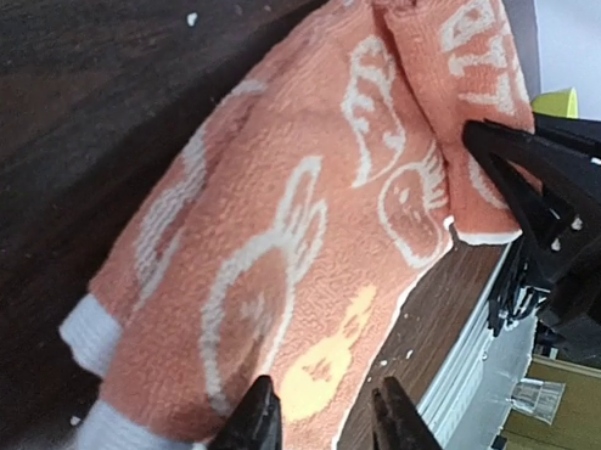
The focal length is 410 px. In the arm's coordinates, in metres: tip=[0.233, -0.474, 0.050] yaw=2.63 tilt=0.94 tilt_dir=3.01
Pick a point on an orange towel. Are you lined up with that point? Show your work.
Orange towel: pixel (273, 256)
Where the gripper would land if lowered straight down: (224, 342)
Offset right in the picture ≈ -0.003 m
Offset up in the picture ≈ 0.036 m
Picture right, in the arm's axes = (cos(yaw), sin(yaw)) = (cos(2.63), sin(2.63)) = (-0.872, 0.490)
Picture up, in the arm's axes = (-sin(yaw), cos(yaw)) = (-0.490, -0.872)
Move = offset right × picture right + offset up × picture up = -0.003 × (-0.872, 0.490) + 0.036 × (-0.490, -0.872) = (-0.015, -0.033) m
New position = tip + move = (0.233, -0.474) + (-0.015, -0.033) = (0.218, -0.507) m
Length of the move = √((-0.015)² + (-0.033)²) = 0.036 m
Lined up (within 0.02 m)? 0.036 ≥ 0.02, so no
